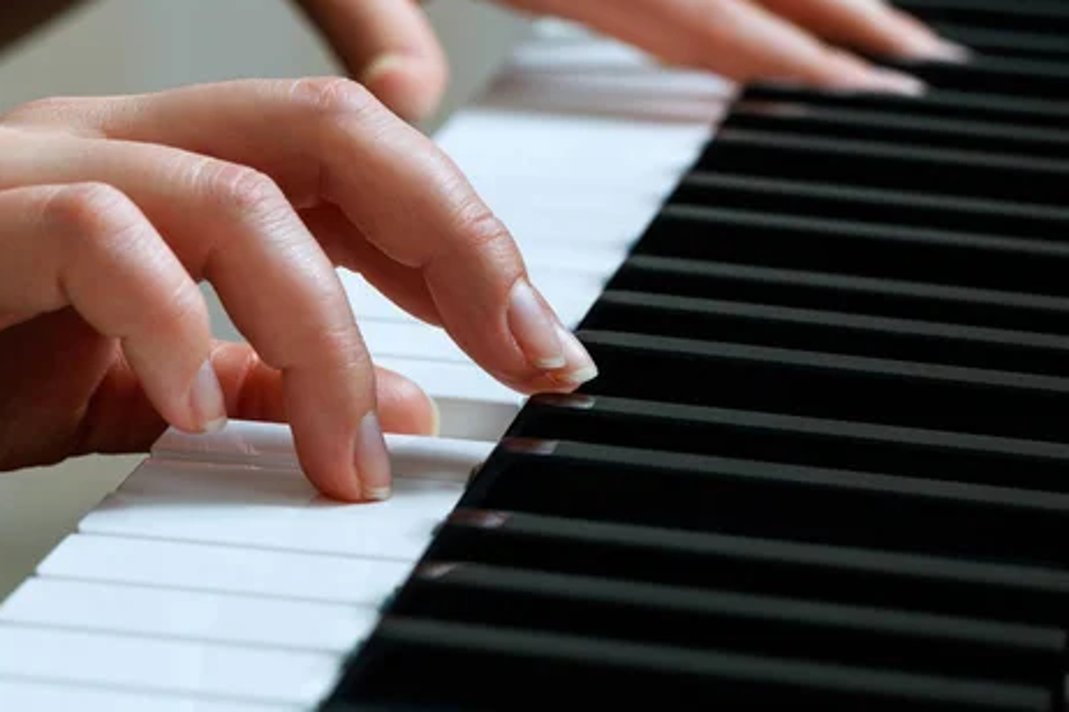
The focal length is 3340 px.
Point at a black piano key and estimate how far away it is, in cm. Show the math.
Position in the image: (730, 623)
Endpoints: (401, 590), (1058, 655)
Size in the image = √((1058 - 401)² + (655 - 590)²) = 660 px
Physical size ≈ 8.8 cm
Distance = focal length × physical size / size in the image = 3340 × 8.8 / 660 = 44.5 cm
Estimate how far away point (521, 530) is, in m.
0.467
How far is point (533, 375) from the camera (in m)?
0.513
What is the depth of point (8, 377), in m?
0.546
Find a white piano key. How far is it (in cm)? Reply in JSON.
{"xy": [149, 664], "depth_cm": 43.4}
